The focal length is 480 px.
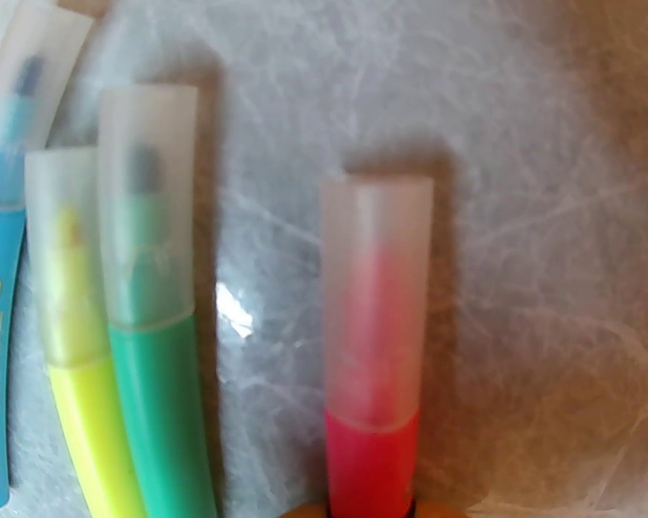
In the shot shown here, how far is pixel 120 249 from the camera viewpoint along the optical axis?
0.222ft

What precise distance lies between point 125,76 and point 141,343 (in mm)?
44

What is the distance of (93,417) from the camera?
0.076 m

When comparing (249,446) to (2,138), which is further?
(249,446)

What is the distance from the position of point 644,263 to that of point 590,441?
0.124 ft

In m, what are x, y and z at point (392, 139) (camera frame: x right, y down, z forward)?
(0.010, -0.018, 0.070)

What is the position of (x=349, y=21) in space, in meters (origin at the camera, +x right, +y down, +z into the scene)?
(0.003, -0.036, 0.066)

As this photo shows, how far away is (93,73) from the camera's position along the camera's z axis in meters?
0.072

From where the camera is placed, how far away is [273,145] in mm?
72

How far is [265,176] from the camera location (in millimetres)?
74

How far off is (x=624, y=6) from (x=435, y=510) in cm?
9.7

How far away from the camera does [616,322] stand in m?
0.074

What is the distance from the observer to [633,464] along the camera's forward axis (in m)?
0.081

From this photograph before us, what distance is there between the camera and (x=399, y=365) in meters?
0.067

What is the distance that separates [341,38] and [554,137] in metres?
0.036

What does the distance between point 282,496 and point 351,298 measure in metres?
0.052

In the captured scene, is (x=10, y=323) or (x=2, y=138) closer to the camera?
(x=2, y=138)

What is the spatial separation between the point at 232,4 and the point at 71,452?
88 millimetres

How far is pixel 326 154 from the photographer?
72 millimetres

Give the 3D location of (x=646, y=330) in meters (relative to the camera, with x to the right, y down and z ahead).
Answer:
(0.060, 0.013, 0.073)
